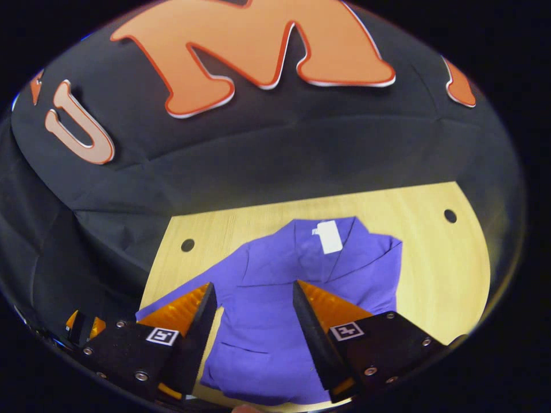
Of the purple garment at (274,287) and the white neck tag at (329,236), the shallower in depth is the purple garment.
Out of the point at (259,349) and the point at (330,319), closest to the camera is the point at (330,319).
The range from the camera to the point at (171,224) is 621 millimeters.
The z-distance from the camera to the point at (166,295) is 414 millimeters.
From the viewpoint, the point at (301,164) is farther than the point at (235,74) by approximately 207 millimeters.
